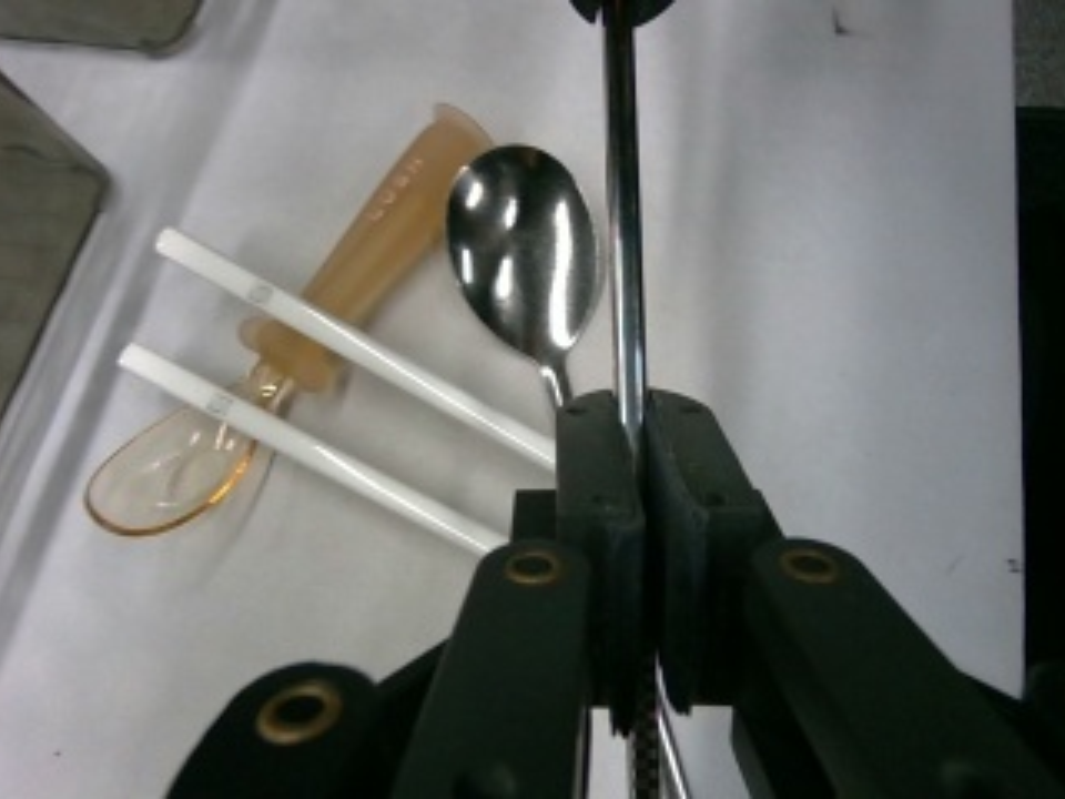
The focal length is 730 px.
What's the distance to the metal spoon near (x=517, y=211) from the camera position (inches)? 6.6in
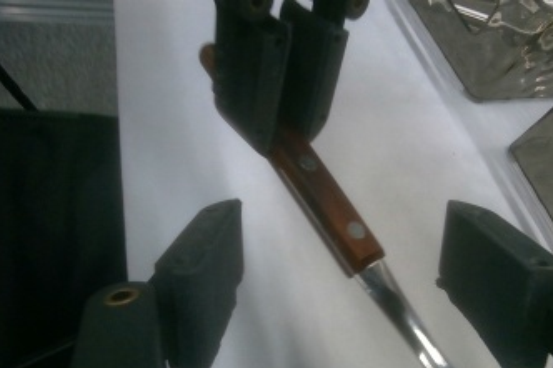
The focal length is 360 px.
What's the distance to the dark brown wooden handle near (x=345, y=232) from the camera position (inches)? 4.2in
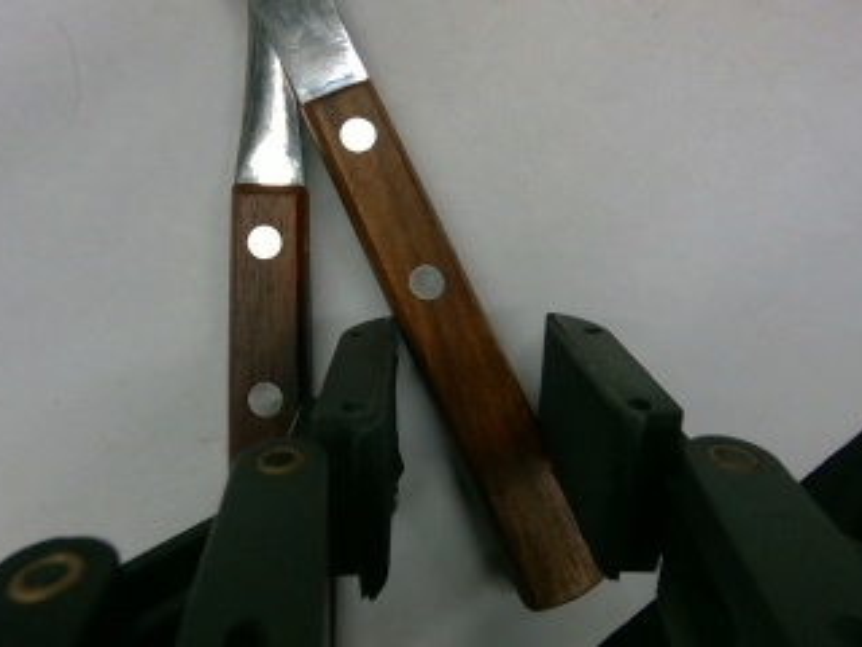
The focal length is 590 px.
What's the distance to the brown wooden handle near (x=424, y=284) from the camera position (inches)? 3.7in
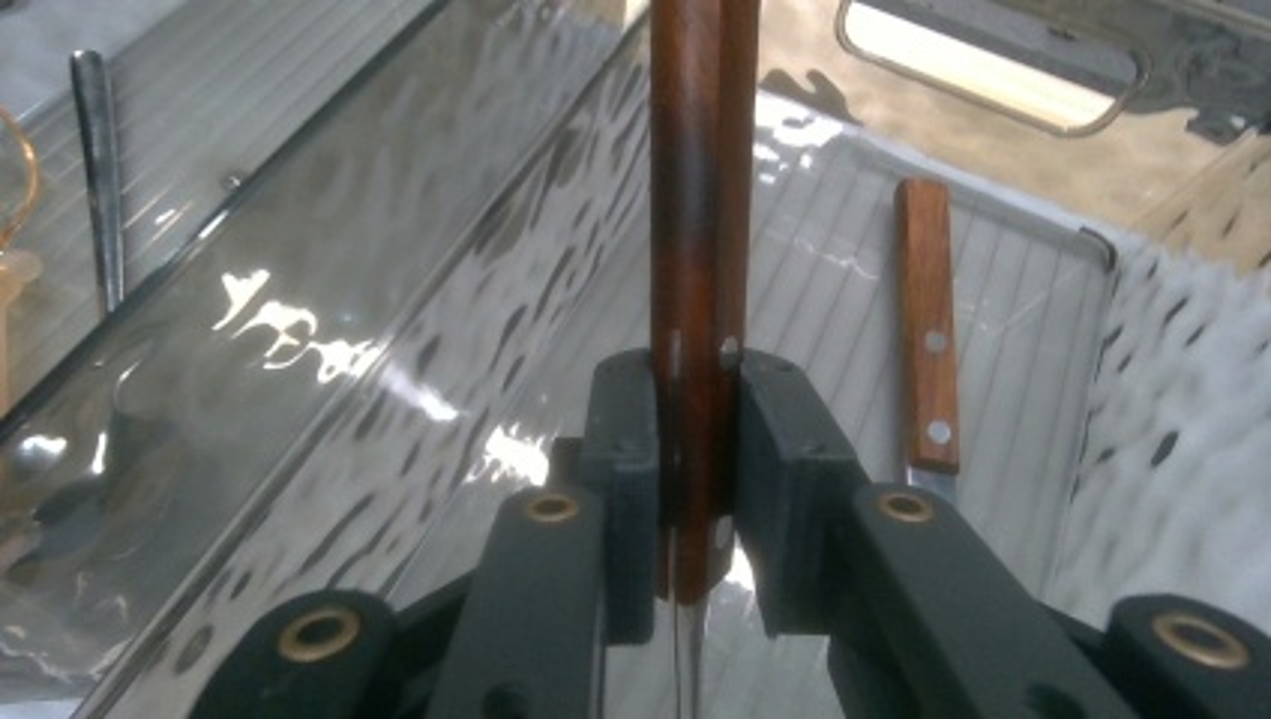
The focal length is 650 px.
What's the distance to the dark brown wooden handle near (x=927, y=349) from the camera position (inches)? 7.5in
